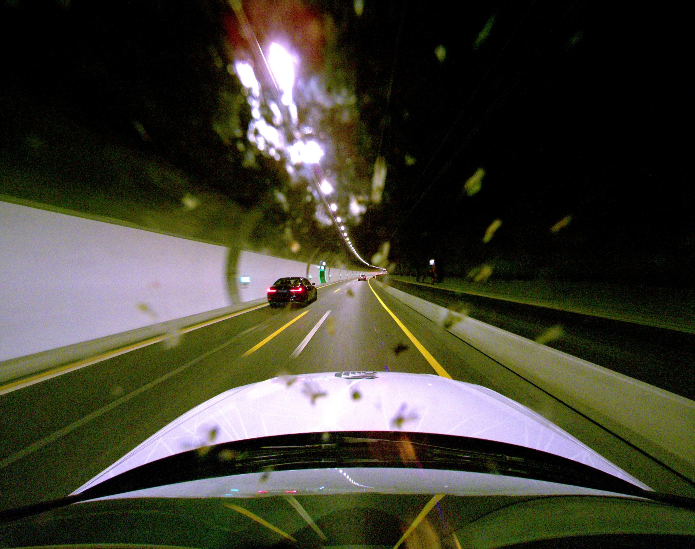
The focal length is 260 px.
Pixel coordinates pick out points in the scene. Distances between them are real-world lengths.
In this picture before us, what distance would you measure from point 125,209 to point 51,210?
66.4 inches

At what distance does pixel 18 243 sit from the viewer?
528 cm

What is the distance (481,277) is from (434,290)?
401cm

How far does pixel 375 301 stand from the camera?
1473 centimetres

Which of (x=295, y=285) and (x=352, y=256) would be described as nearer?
(x=295, y=285)

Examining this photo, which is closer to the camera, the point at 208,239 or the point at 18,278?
the point at 18,278

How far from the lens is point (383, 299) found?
634 inches

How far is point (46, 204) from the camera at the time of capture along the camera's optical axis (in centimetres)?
556

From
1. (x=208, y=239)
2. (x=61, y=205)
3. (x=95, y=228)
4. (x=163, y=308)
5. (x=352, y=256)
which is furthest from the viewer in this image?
(x=352, y=256)

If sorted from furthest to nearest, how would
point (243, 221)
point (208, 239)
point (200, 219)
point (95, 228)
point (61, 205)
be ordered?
point (243, 221) > point (208, 239) > point (200, 219) > point (95, 228) > point (61, 205)

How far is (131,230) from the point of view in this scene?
7732 mm

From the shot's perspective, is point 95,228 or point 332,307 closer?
point 95,228

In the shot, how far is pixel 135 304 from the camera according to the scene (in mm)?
8010

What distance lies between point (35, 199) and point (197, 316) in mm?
5289

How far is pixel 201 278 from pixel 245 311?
269 centimetres

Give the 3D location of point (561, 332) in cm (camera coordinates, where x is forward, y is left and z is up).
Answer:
(653, -525, -147)

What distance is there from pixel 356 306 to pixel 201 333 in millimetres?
7059

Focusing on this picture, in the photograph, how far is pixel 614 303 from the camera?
385 inches

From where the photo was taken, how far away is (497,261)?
60.7 feet

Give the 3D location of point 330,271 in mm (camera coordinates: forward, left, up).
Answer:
(55741, 4702, 304)

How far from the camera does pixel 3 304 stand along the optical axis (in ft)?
16.5

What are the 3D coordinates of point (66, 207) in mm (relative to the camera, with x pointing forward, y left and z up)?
(5956, 6547, 1471)

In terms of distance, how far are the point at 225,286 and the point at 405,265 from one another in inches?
1961
